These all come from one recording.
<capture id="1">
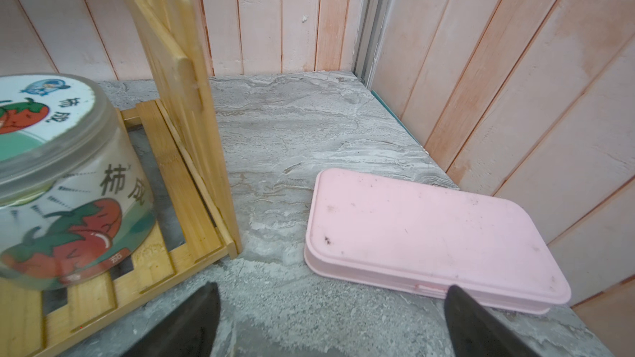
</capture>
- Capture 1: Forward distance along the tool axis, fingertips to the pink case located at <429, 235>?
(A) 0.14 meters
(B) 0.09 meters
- (B) 0.09 meters
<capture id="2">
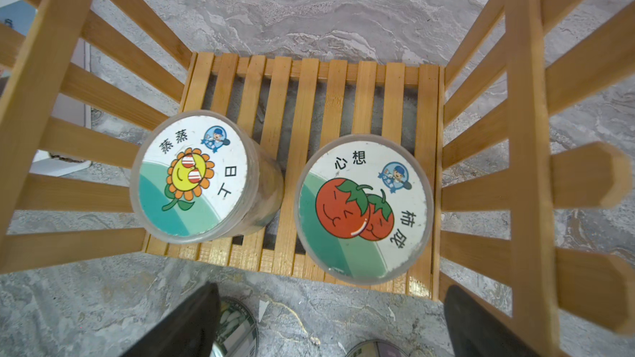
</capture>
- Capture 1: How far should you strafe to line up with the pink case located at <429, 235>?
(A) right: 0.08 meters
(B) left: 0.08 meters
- (A) right: 0.08 meters
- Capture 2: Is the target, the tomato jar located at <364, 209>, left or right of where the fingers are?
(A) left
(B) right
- (B) right
